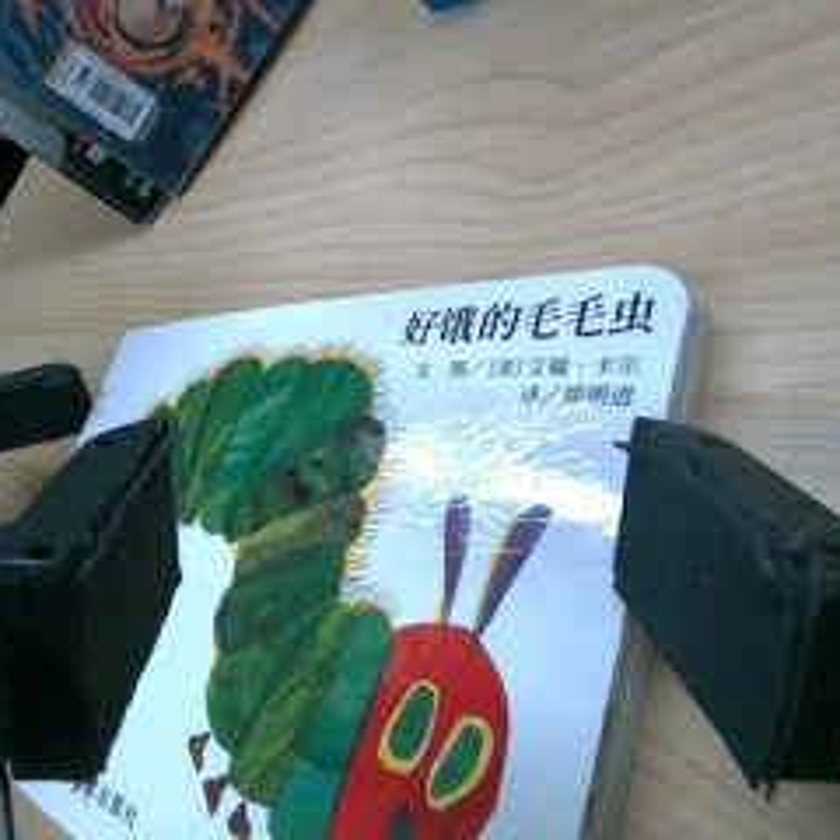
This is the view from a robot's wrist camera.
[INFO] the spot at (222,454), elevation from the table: 1.6cm
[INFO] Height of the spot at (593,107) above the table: 0.0cm
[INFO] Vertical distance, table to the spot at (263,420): 1.5cm
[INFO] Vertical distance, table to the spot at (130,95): 3.5cm
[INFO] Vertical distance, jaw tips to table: 3.7cm
